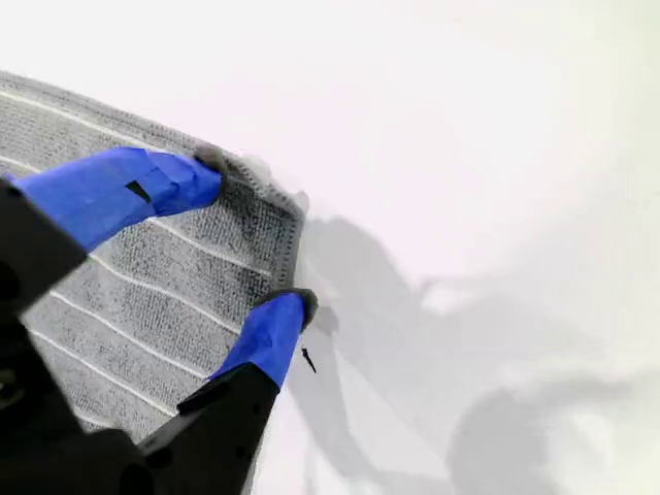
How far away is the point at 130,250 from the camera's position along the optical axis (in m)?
0.18

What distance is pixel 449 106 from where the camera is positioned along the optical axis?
13.3 centimetres

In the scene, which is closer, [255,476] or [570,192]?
[570,192]

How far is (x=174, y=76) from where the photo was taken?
160 mm

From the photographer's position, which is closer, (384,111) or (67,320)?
(384,111)

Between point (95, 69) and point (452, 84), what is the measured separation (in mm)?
128

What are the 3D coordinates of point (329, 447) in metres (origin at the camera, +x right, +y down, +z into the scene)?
(-0.002, 0.071, 0.166)

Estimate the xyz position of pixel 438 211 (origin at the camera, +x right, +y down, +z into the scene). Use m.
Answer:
(0.031, -0.010, 0.140)

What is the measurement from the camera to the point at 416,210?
142 millimetres

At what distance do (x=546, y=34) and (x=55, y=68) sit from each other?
0.17 metres

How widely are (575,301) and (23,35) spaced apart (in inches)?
8.62

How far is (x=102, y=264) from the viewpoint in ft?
0.62

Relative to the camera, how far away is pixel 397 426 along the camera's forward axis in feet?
0.52

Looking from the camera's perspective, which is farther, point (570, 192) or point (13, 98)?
point (13, 98)

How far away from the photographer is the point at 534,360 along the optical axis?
0.457 feet

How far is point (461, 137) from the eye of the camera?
0.13m

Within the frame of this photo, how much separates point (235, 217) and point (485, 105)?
8.8cm

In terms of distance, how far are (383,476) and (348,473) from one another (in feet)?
0.04

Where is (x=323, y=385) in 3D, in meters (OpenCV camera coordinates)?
(-0.004, 0.048, 0.163)

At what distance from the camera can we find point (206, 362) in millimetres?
179

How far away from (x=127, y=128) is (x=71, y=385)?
0.12 metres
